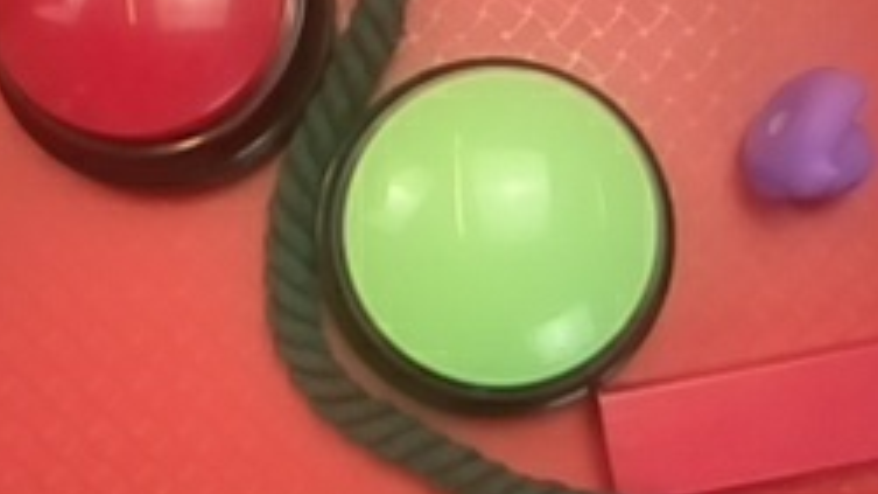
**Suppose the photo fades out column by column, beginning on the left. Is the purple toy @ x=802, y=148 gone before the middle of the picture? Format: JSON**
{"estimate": "no"}

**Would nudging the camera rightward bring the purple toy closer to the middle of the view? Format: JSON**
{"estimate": "yes"}

